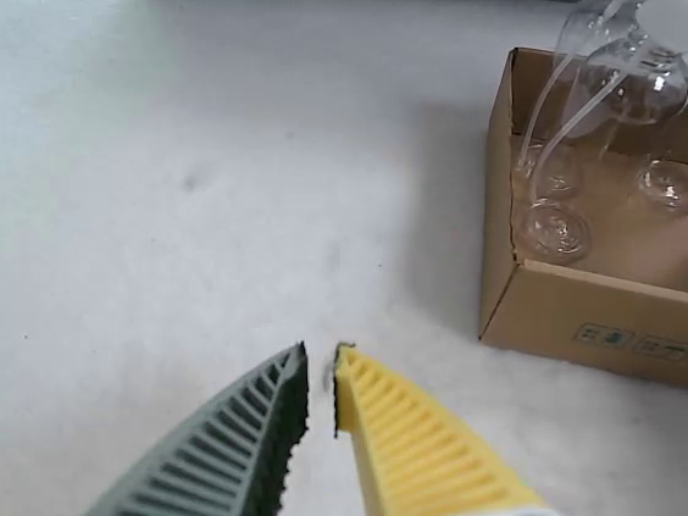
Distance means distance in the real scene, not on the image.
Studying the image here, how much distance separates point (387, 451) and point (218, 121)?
1.105 feet

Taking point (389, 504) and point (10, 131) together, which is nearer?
point (389, 504)

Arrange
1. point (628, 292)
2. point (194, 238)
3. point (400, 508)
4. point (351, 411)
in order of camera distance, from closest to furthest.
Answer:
point (400, 508), point (351, 411), point (628, 292), point (194, 238)

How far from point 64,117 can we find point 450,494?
396 mm

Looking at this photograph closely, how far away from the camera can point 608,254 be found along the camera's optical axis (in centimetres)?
31.5

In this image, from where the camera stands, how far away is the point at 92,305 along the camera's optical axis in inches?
11.39

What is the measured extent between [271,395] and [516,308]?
0.16m

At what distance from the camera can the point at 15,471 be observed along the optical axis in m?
0.23

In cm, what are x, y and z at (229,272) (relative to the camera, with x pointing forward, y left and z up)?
(30.5, 6.3, -0.8)

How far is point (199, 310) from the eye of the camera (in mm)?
288

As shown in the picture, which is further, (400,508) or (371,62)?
(371,62)

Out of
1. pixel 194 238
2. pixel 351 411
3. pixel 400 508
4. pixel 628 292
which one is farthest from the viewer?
pixel 194 238

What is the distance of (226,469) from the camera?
0.09 meters

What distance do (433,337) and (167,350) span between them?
0.436 feet

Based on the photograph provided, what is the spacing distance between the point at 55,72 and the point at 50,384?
0.28 meters

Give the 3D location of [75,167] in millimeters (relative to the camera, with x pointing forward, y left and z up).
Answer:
(358, 174, 59)

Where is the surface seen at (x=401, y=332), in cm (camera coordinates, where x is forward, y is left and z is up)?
(28.2, -3.0, -3.8)

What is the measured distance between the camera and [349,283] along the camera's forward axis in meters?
0.30

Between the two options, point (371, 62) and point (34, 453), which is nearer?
point (34, 453)

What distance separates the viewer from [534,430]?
25.2 centimetres

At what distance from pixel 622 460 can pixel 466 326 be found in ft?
0.29

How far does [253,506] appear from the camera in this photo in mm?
88

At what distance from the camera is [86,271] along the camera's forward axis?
0.30 m
